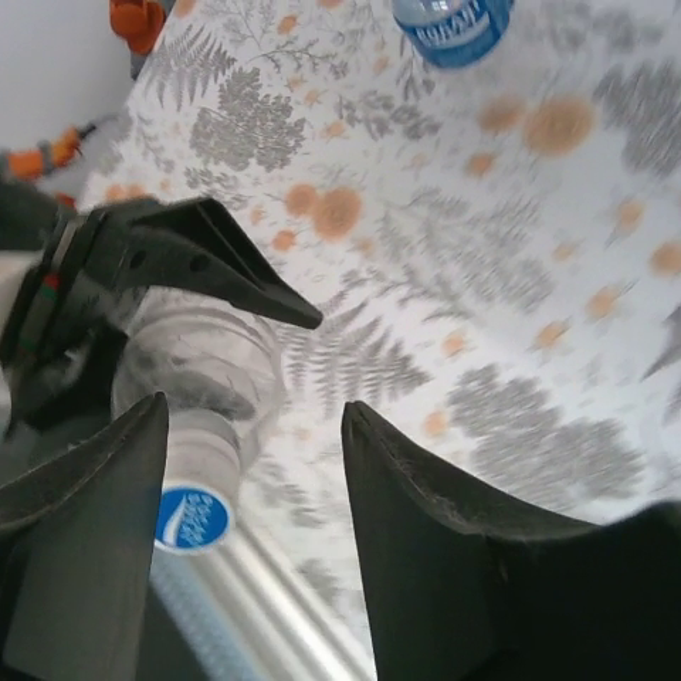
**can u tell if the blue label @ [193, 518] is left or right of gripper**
left

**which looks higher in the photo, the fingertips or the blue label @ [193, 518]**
the fingertips

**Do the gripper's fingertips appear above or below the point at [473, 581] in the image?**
above

